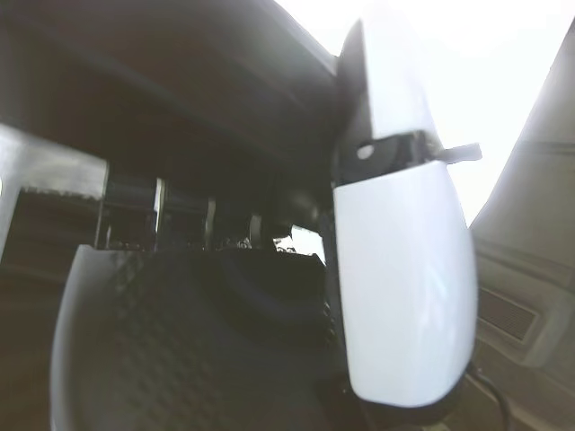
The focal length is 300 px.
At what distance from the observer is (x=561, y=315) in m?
1.68

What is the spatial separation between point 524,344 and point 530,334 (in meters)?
0.07

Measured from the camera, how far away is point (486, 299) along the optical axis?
73.12 inches

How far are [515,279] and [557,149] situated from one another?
0.80 m

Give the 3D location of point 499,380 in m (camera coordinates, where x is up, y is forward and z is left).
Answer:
(-0.904, 1.841, -1.274)

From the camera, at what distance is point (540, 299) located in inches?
66.82

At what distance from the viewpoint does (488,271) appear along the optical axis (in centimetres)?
185.8

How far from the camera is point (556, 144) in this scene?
5.517 ft

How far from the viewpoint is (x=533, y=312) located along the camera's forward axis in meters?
1.72

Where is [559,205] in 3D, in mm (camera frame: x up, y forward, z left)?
(183, 1670, -1507)

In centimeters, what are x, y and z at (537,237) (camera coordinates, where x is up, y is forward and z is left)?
(-0.3, 172.9, -142.3)

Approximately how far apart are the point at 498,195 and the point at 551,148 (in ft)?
1.22

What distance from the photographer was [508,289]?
1.79m

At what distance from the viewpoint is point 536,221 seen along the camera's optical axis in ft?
5.68

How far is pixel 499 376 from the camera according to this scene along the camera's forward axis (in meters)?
1.84
